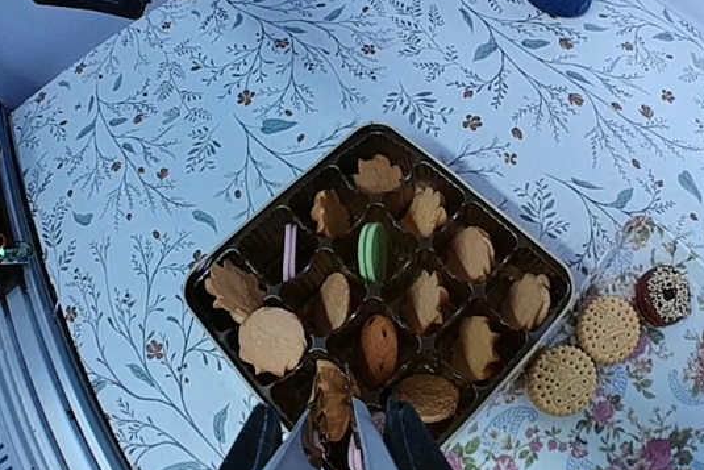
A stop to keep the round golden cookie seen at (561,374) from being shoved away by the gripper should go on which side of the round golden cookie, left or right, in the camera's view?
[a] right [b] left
[a] right
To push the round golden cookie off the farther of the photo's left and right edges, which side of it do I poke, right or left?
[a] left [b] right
[b] right
